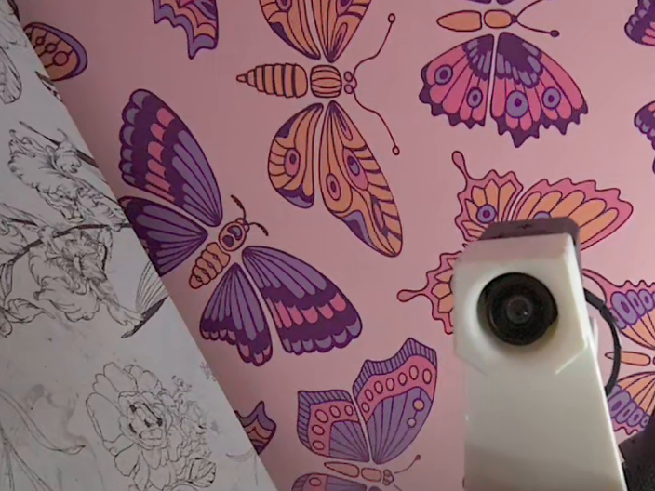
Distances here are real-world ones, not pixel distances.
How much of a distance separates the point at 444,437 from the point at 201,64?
1.459ft

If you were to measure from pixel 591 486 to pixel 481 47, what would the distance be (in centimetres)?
55.0

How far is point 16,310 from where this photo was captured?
20.60 inches

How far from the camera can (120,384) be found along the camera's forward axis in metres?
0.570

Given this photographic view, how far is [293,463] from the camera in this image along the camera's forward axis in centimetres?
71.8

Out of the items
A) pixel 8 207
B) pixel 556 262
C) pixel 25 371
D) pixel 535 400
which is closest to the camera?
pixel 556 262

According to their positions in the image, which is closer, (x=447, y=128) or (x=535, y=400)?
(x=535, y=400)

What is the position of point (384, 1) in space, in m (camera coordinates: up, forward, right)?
(0.228, 0.679, 0.066)

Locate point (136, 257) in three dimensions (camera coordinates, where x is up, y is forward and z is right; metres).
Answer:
(-0.017, 0.696, -0.175)

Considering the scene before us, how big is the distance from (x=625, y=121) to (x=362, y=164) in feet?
0.911

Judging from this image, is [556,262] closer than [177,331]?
Yes

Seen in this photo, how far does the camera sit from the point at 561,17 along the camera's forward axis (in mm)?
631

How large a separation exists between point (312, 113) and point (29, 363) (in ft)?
1.122

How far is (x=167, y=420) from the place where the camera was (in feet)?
1.950

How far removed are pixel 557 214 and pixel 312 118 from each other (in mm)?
271

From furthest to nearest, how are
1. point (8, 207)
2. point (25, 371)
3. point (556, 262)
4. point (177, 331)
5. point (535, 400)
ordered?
point (177, 331) → point (8, 207) → point (25, 371) → point (535, 400) → point (556, 262)

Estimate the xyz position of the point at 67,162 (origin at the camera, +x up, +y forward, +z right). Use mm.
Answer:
(65, 683, -225)

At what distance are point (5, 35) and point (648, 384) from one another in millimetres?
706

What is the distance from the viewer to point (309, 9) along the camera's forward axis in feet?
2.297

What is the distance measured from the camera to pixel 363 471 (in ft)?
2.276

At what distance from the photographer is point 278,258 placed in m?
0.716

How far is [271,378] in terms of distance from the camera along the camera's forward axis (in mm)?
723

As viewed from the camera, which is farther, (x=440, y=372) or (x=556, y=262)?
(x=440, y=372)
